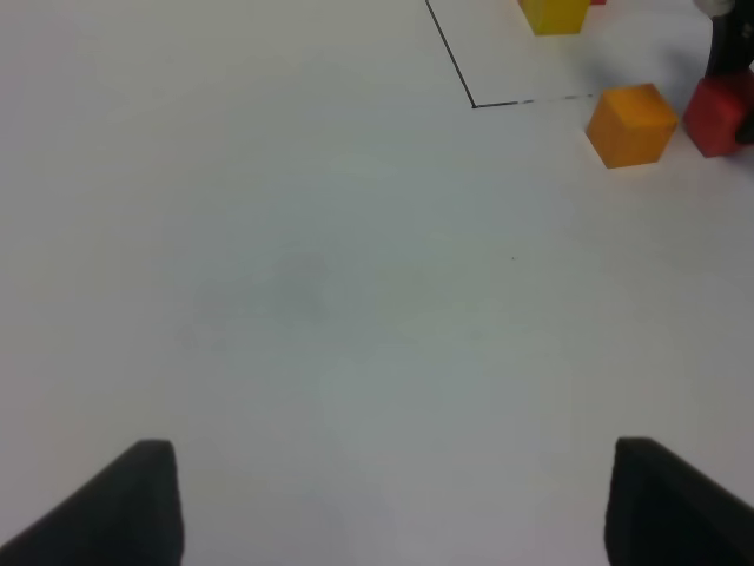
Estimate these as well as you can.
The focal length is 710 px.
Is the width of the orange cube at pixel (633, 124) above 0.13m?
No

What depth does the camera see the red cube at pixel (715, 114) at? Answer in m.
0.497m

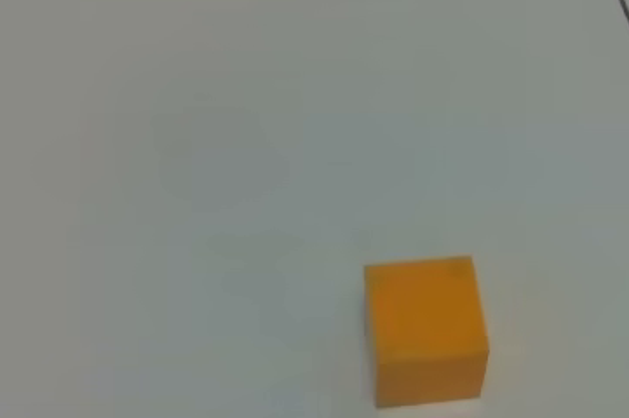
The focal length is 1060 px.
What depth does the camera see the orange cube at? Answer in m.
0.360m

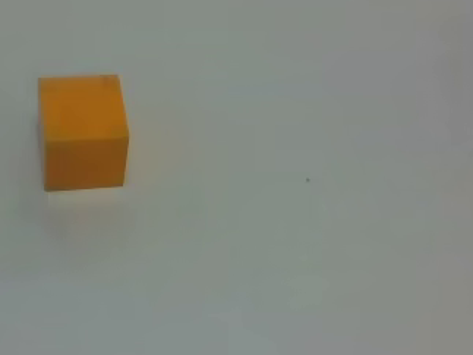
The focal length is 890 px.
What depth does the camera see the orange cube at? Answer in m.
0.409m

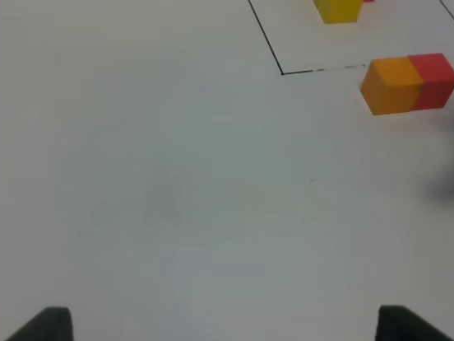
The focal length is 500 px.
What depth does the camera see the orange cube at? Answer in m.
0.479m

